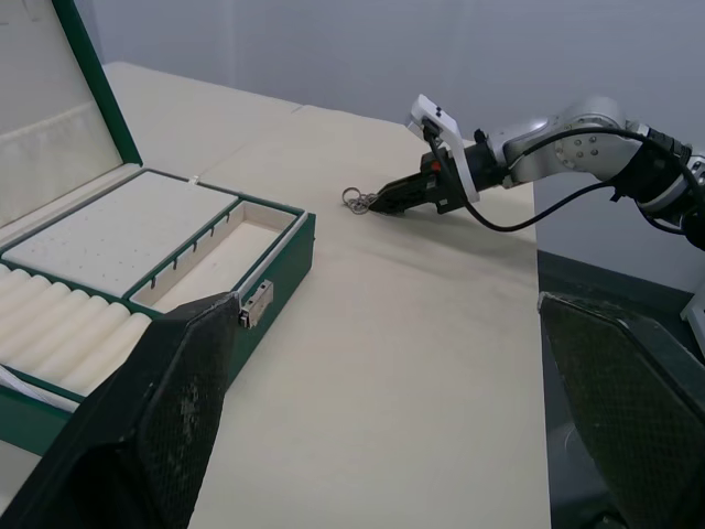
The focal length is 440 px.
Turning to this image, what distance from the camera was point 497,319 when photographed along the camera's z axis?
14.42 inches

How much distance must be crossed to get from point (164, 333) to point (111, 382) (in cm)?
1.2

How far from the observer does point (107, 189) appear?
0.373 metres

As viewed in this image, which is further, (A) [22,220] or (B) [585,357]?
(A) [22,220]

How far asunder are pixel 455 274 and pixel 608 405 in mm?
335

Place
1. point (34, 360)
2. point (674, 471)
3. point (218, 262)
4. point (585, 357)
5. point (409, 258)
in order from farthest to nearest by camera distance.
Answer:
1. point (409, 258)
2. point (218, 262)
3. point (34, 360)
4. point (585, 357)
5. point (674, 471)

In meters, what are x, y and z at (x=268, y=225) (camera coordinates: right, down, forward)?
(-0.071, -0.032, 0.369)

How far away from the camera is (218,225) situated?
1.136 feet

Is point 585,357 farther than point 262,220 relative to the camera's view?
No

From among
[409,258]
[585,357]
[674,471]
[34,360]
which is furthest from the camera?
[409,258]

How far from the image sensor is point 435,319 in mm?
360

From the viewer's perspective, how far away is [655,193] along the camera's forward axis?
35.9 cm

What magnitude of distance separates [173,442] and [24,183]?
1.249ft

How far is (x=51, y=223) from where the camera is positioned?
1.063 ft

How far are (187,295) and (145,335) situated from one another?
0.788 feet

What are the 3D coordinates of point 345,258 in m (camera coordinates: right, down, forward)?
(-0.006, -0.005, 0.411)

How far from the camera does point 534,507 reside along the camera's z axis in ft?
0.805

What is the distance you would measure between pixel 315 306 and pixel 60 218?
208 millimetres

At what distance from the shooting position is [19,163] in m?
0.341

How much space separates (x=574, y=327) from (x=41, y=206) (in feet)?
1.355

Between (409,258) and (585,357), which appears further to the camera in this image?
(409,258)

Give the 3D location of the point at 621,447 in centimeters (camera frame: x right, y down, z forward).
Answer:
(4.5, 3.1, 7.2)

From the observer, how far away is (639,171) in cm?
35.5
